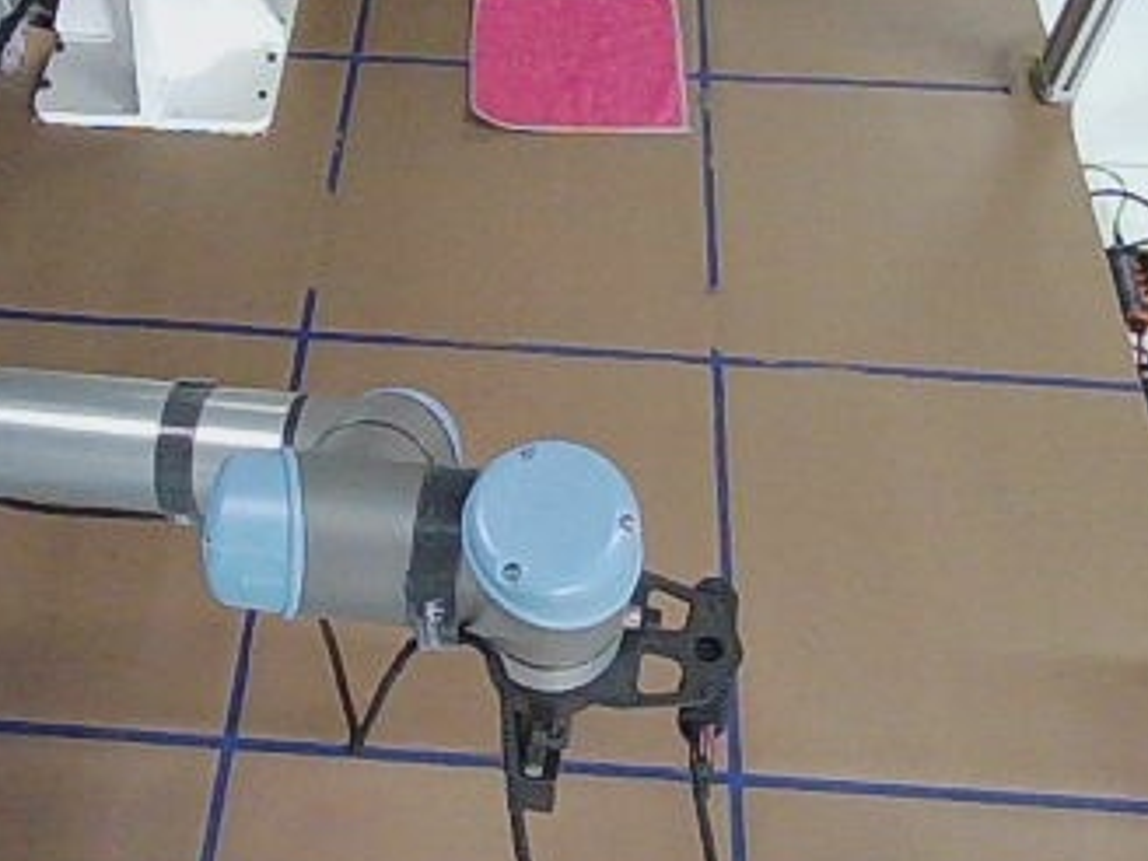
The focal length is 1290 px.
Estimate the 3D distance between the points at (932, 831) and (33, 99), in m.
1.151
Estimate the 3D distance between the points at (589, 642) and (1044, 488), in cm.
72.2
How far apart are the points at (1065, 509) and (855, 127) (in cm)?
48.7
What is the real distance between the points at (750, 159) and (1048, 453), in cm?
43.4
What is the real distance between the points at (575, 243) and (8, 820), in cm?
74.0
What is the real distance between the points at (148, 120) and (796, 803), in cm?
94.7
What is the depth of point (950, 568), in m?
1.111
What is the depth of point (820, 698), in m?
1.040
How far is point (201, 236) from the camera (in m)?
1.322
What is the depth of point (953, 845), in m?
0.977
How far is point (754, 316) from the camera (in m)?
1.264
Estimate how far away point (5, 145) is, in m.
1.393
